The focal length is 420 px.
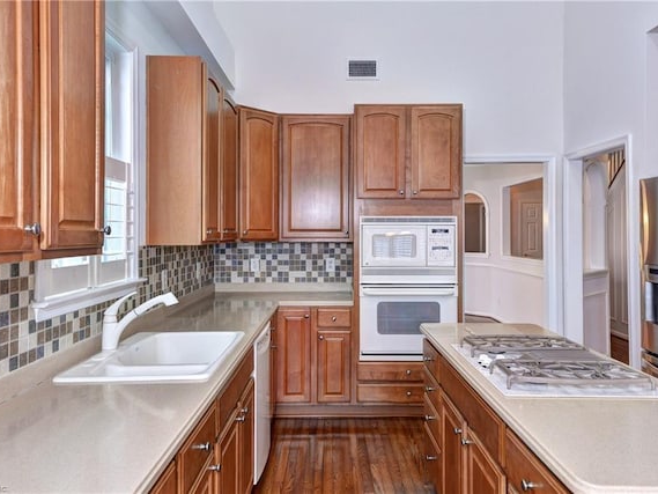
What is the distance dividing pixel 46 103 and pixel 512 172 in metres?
6.04

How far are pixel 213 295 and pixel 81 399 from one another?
7.58 ft

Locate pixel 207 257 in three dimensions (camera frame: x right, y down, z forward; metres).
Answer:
(-1.02, 0.09, 3.56)

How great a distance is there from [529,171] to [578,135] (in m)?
2.38

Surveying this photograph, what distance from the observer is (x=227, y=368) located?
1572 millimetres

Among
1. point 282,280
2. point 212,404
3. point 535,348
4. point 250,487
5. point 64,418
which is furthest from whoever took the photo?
point 282,280

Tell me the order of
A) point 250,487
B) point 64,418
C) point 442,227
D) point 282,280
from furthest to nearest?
point 282,280
point 442,227
point 250,487
point 64,418

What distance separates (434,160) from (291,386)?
2036 millimetres

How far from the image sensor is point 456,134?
3.17 metres

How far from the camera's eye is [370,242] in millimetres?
3198

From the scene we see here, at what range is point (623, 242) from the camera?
17.8ft

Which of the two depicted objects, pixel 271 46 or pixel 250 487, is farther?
pixel 271 46

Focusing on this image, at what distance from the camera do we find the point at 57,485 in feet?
2.76

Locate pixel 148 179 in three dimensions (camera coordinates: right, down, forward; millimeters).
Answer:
(-957, -356, 2252)

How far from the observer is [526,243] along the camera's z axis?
5787 mm

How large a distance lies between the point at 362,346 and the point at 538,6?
3219 mm

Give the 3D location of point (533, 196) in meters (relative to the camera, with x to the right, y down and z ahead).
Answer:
(2.81, -0.70, 5.73)

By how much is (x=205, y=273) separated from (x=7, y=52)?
267 centimetres

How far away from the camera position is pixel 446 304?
3174 mm

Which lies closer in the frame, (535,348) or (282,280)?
(535,348)

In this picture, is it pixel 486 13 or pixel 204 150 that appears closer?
pixel 204 150

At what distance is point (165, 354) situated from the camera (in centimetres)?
209

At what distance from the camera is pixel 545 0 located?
11.7 ft
